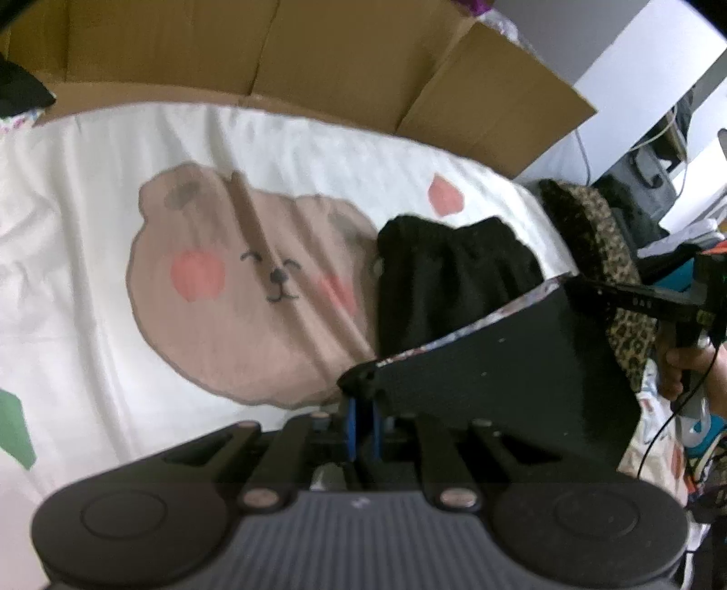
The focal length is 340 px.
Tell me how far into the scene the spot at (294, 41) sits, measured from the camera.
30.3 centimeters
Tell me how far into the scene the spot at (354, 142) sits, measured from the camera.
34.8 centimeters
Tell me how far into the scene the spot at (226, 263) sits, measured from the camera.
21.0 centimeters
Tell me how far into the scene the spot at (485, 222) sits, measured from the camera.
30.0 centimeters
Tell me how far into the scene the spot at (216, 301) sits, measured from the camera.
19.5 centimeters
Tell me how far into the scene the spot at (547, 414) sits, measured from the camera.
23.6 centimeters
